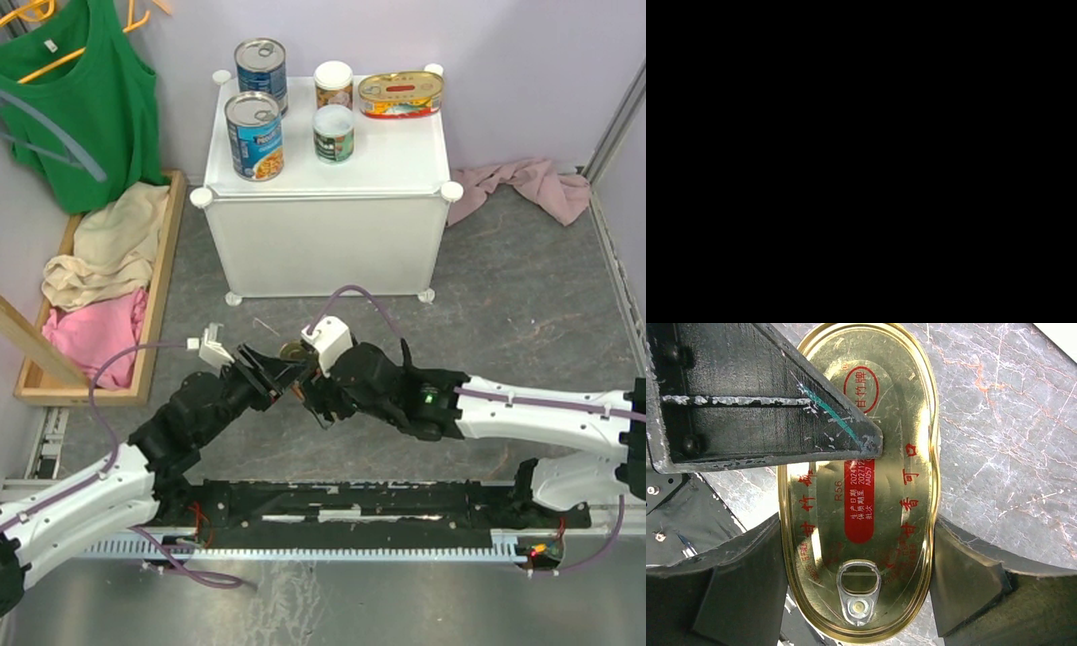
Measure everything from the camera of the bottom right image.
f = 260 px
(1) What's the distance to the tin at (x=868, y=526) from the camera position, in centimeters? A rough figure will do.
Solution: 12 cm
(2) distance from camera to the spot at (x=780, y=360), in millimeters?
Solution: 98 mm
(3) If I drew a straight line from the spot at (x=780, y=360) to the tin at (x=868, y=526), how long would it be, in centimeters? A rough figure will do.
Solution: 8 cm
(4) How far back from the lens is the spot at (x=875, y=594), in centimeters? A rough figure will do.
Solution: 12 cm
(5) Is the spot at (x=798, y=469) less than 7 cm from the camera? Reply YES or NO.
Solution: NO
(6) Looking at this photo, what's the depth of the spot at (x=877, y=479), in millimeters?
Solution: 118 mm
